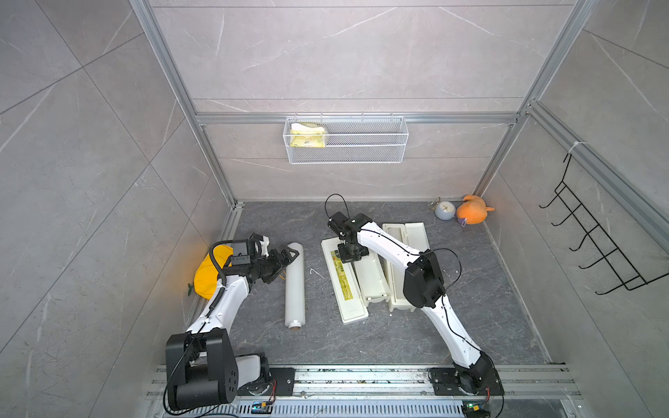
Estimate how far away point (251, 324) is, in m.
0.86
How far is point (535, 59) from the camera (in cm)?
80.1
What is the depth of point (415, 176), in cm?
115.5
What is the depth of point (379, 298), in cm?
84.4
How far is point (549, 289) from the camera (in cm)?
84.6
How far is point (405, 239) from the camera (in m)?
0.99
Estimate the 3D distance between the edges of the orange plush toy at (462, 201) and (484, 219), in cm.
11.5
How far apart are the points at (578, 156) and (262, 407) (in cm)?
114.1
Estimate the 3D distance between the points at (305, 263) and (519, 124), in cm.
95.7
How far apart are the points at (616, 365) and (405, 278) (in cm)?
57.9
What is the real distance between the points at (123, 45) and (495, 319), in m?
1.36
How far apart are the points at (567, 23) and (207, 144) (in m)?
1.23
